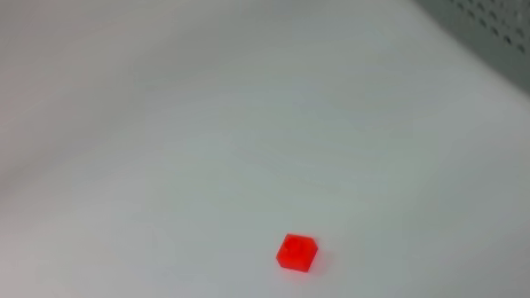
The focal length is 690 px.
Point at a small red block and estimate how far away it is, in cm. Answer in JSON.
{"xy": [298, 250], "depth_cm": 35.3}
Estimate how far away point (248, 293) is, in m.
0.358
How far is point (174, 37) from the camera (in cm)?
52.8
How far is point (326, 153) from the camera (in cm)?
40.0
